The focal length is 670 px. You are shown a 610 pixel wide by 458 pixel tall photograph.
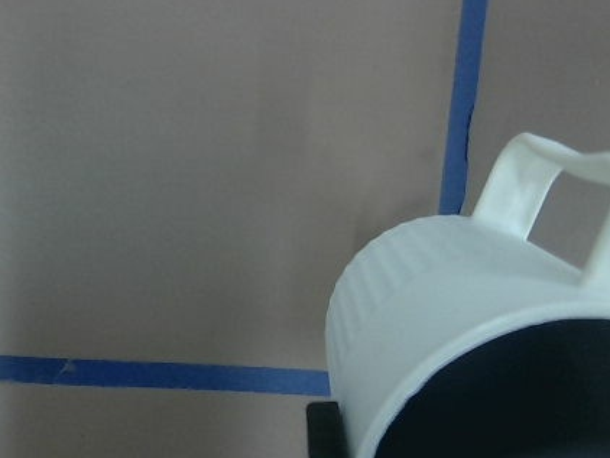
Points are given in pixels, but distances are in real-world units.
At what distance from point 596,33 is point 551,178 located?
83 mm

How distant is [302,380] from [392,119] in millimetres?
102

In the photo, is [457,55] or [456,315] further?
[457,55]

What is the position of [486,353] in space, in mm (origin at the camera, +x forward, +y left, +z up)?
(211, -57, -39)

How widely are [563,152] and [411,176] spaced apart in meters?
0.07

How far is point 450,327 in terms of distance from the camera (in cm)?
13.0

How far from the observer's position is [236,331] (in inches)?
9.70

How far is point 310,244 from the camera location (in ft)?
0.81

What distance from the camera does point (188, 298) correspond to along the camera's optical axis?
9.57 inches

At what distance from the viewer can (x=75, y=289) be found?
238mm

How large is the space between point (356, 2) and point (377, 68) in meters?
0.03

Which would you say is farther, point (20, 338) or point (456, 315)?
point (20, 338)

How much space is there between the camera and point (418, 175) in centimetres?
24.8

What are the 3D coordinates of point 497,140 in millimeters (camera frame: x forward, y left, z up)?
(250, -72, 33)

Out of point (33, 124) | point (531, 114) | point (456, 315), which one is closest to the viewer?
point (456, 315)

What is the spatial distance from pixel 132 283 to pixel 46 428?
0.198 feet

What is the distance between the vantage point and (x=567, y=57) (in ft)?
0.82

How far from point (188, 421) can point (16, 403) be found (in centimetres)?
6.1

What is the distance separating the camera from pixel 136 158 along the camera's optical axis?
23.6 centimetres

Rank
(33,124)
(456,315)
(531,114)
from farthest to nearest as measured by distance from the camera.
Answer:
(531,114)
(33,124)
(456,315)

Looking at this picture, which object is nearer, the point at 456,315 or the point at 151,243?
the point at 456,315

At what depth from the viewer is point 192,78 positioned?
0.23m

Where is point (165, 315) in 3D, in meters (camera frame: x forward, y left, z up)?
(0.243, 0.051, -0.031)
